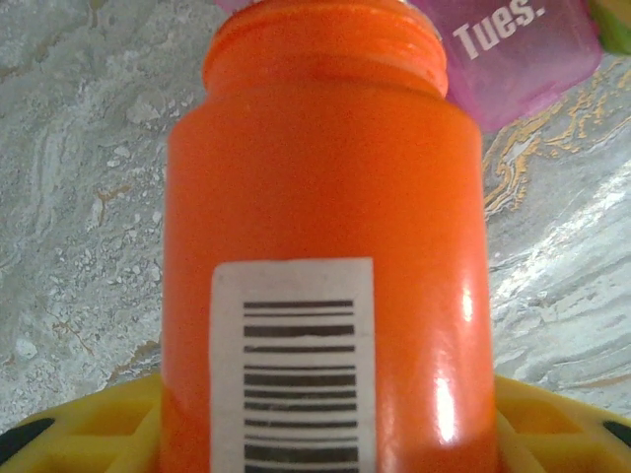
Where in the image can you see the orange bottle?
[319,196]

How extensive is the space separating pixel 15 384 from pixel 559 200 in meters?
0.24

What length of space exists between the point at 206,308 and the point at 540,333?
0.12 meters

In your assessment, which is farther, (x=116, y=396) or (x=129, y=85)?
(x=129, y=85)

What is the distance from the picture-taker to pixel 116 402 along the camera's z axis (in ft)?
0.23

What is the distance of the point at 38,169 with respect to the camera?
0.445 ft

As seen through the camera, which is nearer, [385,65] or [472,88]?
[385,65]

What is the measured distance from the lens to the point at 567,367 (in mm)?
130

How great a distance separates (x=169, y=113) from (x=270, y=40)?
0.07m

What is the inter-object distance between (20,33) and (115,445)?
0.13 meters

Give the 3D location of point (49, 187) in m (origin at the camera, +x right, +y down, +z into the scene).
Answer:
(-0.097, -0.018, 0.137)

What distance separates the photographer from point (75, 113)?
0.412 feet

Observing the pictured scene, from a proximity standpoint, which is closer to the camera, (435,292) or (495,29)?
(435,292)

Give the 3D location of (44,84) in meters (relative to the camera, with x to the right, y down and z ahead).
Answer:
(-0.089, -0.049, 0.123)

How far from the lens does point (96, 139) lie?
0.418 feet

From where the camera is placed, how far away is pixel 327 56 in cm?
6.2

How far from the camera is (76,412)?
6.7 cm

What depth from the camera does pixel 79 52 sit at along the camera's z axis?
11.8 cm
